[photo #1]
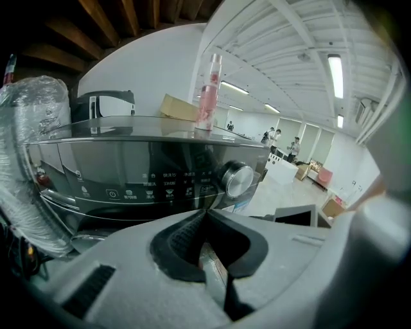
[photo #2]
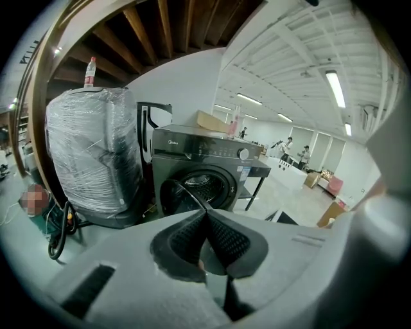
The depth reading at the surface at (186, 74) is 1328 mm.
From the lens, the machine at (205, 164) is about 517 mm away.
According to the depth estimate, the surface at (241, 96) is 3283 mm from the camera.
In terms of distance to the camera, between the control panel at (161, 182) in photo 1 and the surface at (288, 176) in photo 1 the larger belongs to the surface at (288, 176) in photo 1.
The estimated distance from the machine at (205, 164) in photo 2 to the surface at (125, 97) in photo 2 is 691 mm.
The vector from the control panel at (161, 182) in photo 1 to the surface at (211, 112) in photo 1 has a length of 203 mm.
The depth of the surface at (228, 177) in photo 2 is 590 mm.
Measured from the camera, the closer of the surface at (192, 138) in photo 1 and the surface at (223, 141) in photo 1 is the surface at (192, 138) in photo 1.
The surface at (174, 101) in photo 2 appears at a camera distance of 1504 mm.
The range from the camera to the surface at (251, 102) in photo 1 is 4212 mm.
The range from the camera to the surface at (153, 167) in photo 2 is 483 mm.
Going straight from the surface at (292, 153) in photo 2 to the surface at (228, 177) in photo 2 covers 5768 mm.
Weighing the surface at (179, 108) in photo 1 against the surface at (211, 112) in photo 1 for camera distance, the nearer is the surface at (211, 112) in photo 1.
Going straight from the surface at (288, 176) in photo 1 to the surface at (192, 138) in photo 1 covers 3423 mm.
